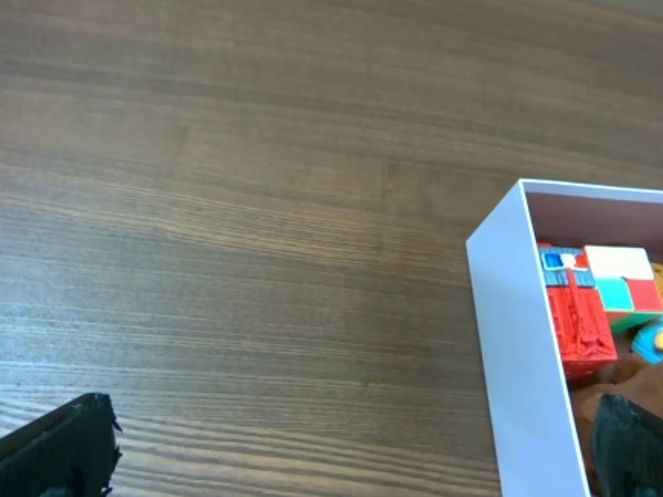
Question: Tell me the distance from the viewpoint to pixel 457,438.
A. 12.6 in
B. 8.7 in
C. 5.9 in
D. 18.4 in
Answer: A

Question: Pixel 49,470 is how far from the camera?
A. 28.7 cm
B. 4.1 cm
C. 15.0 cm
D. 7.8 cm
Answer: D

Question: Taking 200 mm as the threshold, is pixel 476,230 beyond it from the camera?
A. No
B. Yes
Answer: B

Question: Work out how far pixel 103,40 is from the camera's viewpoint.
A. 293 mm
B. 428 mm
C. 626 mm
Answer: B

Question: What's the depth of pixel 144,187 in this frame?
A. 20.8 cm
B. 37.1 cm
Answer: B

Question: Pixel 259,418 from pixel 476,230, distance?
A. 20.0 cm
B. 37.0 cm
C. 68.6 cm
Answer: A

